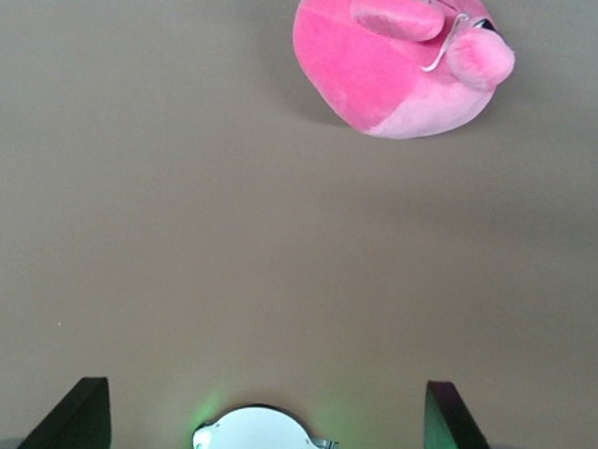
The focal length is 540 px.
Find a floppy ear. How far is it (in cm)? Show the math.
Location: (397, 14)
Edges: (351, 6), (444, 24)
Apparent size = √((444 − 351)² + (24 − 6)²) = 95 px
Real size ≈ 6.3 cm
Distance from the camera = focal length × real size ÷ apparent size = 540 × 6.3 ÷ 95 = 35.8 cm
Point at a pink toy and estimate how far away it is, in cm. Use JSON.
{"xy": [399, 47], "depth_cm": 38.4}
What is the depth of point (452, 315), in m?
0.634
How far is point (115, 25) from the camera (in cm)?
54.9
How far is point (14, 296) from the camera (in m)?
0.684
